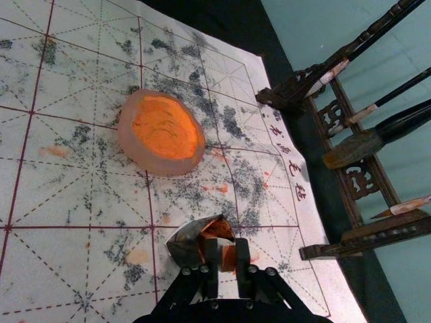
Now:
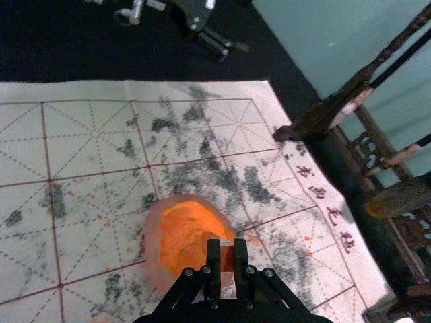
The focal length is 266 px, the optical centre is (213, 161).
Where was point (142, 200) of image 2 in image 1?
[127, 87]
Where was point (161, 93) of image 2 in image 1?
[167, 24]
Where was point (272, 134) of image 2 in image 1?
[255, 95]
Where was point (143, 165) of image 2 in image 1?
[137, 63]
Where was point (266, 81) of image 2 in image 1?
[260, 57]
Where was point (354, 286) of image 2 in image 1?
[298, 226]
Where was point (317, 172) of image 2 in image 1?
[286, 136]
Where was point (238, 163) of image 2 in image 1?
[220, 100]
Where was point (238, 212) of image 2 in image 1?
[211, 132]
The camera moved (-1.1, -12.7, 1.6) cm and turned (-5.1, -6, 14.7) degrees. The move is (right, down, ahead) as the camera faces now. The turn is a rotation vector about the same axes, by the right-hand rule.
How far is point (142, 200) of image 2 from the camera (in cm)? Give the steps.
Same point in image 1: (127, 87)
Lens distortion: small
With the camera's turn undone = (127, 87) rotated by (5.1, 6, -14.7) degrees = (136, 85)
Disparity in y = 85 − 200 = -115 px
Pixels from centre = 85 − 161 = -76 px
Depth = (focal length × move down − pixels from centre × move ahead) / disparity = (266 × (-12.7) − (-76) × 1.6) / (-115) = (-3378.2 − (-121.6)) / (-115) = -3256.6 / (-115) = 28.3 cm
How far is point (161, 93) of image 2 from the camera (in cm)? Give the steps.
Same point in image 1: (167, 24)
Lens distortion: small
With the camera's turn undone = (167, 24) rotated by (5.1, 6, -14.7) degrees = (156, 9)
Disparity in y = 9 − 93 = -84 px
Pixels from centre = 9 − 161 = -152 px
Depth = (focal length × move down − pixels from centre × move ahead) / disparity = (266 × (-12.7) − (-152) × 1.6) / (-84) = (-3378.2 − (-243.2)) / (-84) = -3135 / (-84) = 37.3 cm
